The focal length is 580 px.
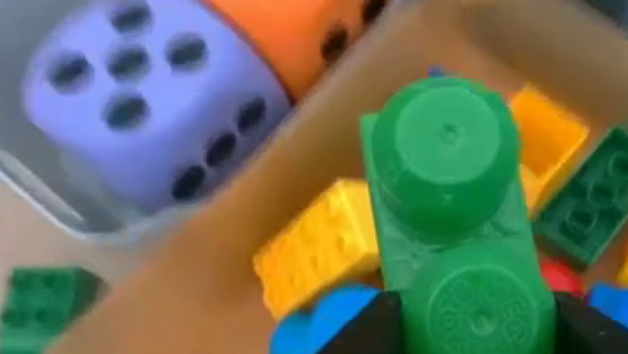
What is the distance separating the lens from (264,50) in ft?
0.807

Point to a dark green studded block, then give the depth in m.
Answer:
[602, 198], 0.236 m

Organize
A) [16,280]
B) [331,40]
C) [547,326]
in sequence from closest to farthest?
[547,326], [331,40], [16,280]

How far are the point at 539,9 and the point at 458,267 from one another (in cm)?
18.6

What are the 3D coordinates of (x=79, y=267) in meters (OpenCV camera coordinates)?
(-0.105, 0.042, 0.282)

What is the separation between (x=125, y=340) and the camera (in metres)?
0.235

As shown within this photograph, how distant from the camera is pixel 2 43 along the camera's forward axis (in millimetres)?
285

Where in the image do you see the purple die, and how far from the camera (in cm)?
(136,72), 23.8 cm

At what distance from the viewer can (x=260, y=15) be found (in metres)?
0.243

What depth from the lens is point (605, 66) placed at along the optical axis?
0.229 metres

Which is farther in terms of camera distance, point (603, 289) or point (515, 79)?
point (515, 79)

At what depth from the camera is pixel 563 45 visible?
239mm

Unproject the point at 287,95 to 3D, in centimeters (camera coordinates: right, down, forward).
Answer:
(-1.0, -3.5, 25.8)

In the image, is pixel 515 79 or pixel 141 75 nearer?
pixel 141 75

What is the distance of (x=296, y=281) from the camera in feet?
0.787

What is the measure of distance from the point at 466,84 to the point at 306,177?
0.511 feet

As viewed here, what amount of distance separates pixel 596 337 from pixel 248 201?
0.176m

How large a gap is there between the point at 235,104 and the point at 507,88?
0.130 metres

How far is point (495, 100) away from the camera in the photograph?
0.334ft
